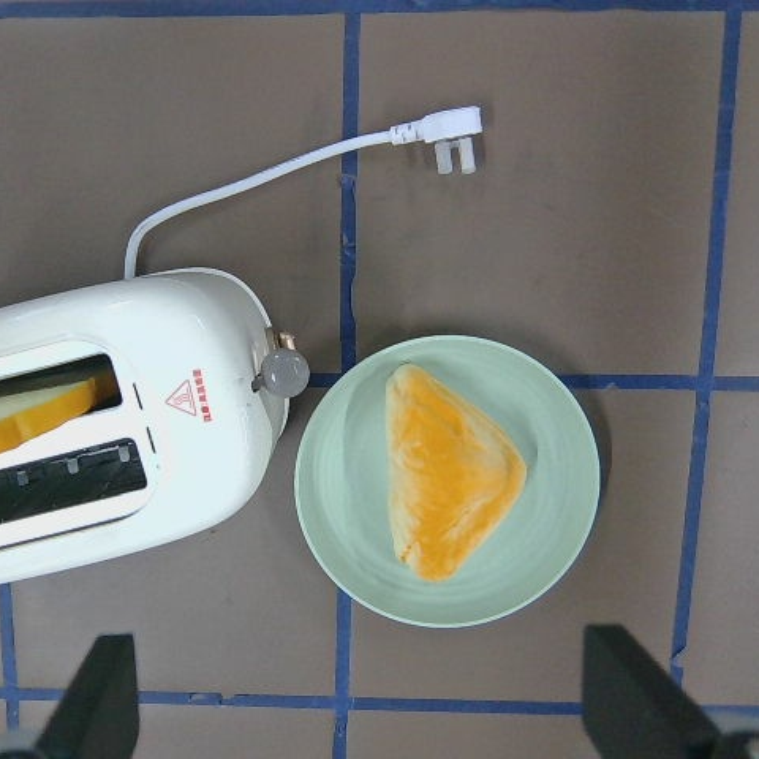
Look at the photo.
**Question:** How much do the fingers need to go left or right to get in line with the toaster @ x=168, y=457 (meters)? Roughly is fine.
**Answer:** left: 0.07 m

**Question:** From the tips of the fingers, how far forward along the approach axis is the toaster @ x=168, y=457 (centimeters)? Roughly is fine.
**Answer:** approximately 19 cm

